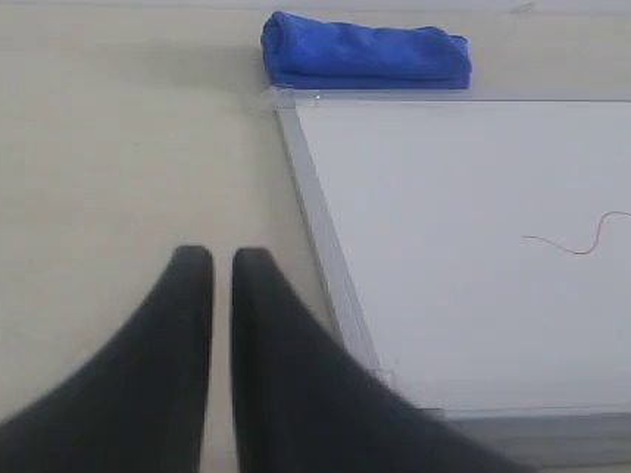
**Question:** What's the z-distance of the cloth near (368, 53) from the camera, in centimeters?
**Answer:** I'd say 56.0 centimeters.

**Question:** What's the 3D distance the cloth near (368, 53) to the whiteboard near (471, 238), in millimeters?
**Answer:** About 185 millimeters.

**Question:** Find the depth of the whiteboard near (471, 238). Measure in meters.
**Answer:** Somewhere near 0.426 meters.

